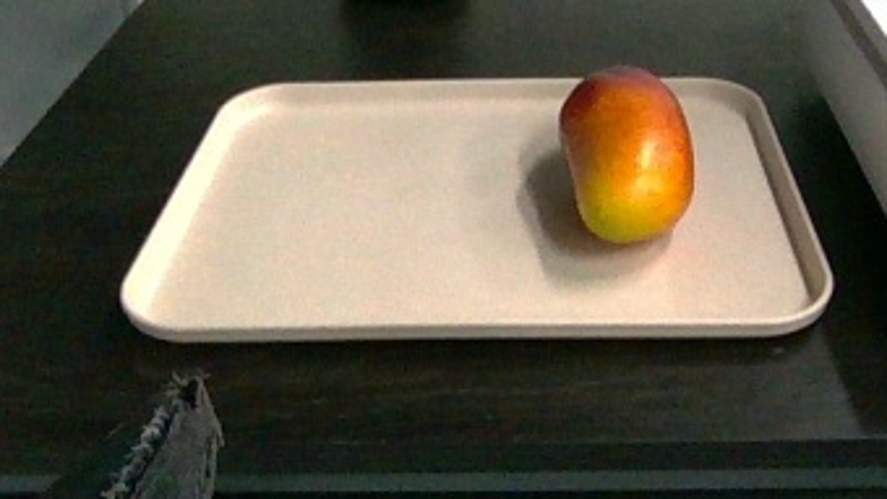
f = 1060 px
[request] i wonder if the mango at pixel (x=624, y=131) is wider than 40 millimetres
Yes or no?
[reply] Yes.
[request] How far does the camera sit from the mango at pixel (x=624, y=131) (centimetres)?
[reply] 46.8 centimetres.
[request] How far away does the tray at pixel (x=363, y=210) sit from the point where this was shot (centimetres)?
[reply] 51.4 centimetres.
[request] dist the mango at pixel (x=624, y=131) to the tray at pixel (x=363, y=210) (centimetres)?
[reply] 13.6 centimetres.
